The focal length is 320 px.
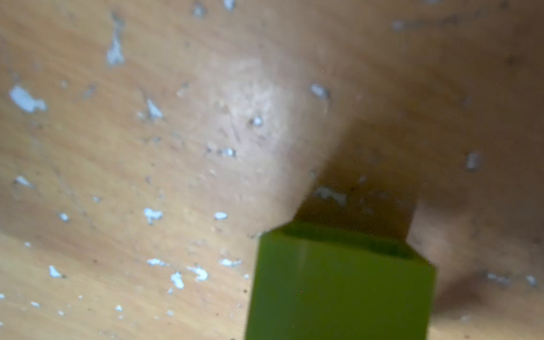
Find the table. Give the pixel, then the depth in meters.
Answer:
[148,118], 0.082 meters

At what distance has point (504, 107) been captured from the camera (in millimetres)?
56

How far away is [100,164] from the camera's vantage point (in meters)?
0.097

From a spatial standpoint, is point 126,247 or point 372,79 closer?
point 372,79

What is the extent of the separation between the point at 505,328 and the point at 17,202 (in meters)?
0.163

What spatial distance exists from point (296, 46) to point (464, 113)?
0.035 m

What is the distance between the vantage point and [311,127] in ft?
0.231

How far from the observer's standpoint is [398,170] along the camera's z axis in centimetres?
7.0

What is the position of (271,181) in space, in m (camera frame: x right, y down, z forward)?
(0.000, 0.003, 0.082)

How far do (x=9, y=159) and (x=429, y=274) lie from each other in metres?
0.122

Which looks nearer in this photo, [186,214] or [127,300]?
[186,214]

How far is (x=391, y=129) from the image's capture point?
0.065m

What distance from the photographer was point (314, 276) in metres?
0.064

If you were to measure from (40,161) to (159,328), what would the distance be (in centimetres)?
8.2

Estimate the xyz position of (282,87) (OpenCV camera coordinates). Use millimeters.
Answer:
(3, -16, 67)

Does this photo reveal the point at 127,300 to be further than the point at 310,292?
Yes

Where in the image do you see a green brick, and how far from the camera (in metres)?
(336,304), 0.062 metres

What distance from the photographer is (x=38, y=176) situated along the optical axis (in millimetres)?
107

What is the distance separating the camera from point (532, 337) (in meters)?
0.086
